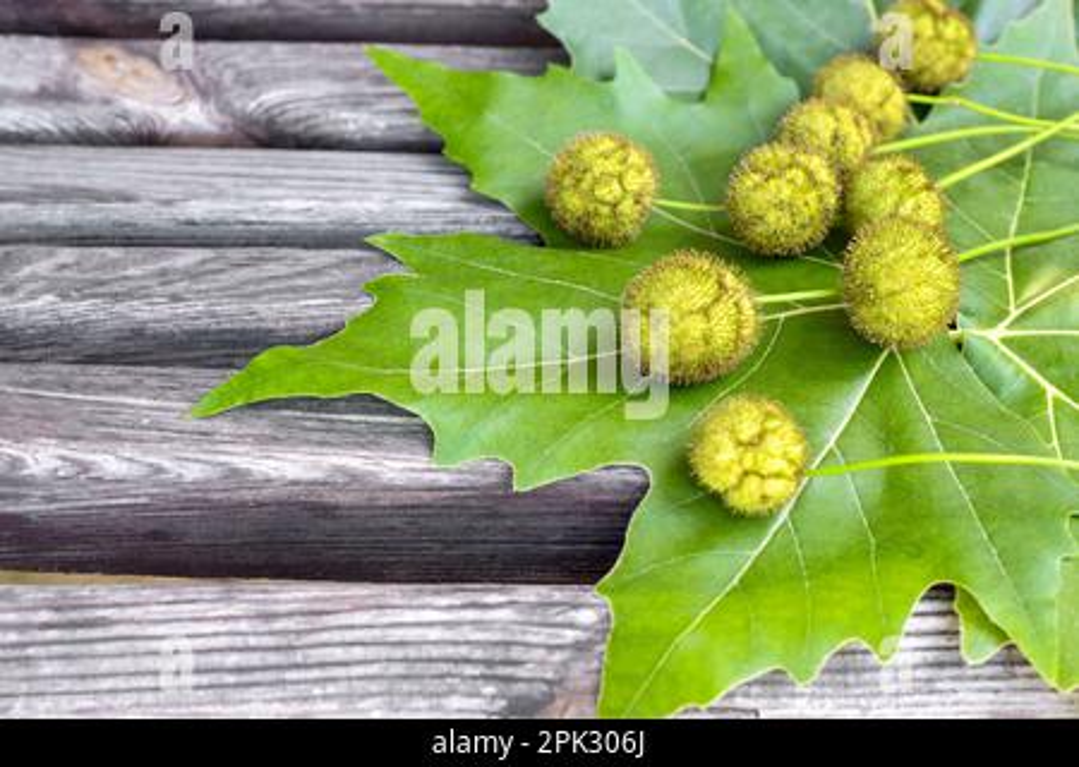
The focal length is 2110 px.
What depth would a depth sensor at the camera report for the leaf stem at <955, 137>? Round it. The leaf stem at <955, 137> sits about 49 centimetres away.
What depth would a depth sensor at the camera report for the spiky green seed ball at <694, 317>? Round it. The spiky green seed ball at <694, 317> sits about 42 centimetres away.
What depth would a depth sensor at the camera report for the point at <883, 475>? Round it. The point at <883, 475> sits about 42 centimetres away.
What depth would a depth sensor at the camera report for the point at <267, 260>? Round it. The point at <267, 260> sits about 47 centimetres away.
